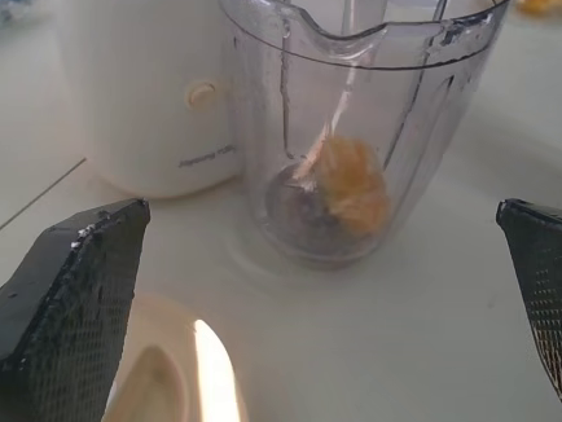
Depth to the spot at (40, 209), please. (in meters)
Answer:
0.341 meters, roughly.
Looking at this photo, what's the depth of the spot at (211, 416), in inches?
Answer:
Its depth is about 9.4 inches.
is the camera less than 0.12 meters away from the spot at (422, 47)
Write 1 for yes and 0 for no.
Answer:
0
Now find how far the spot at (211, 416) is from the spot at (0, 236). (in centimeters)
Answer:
Around 18.8 centimeters, point to point.
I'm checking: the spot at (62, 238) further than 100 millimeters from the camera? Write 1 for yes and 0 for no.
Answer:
0
